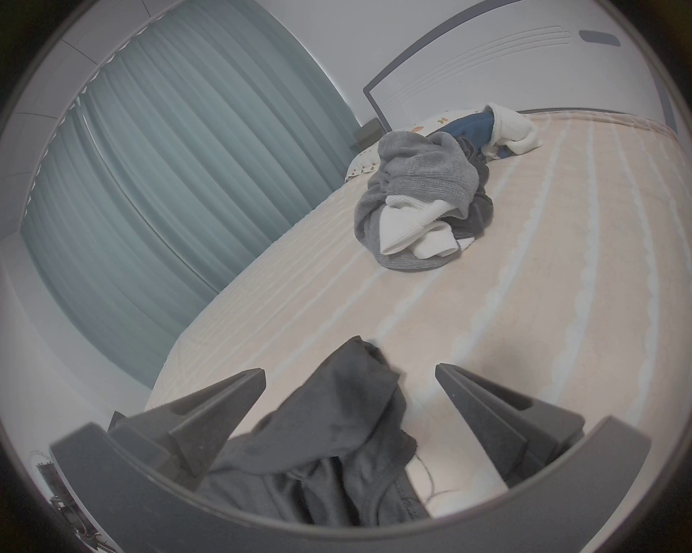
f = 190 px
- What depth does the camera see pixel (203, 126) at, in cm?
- Approximately 85.1 centimetres.
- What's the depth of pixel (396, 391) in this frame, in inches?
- Pixel (396, 391) sits about 5.2 inches away.
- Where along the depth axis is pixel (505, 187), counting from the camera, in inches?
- Its depth is about 8.9 inches.
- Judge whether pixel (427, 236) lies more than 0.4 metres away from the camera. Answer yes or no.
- No
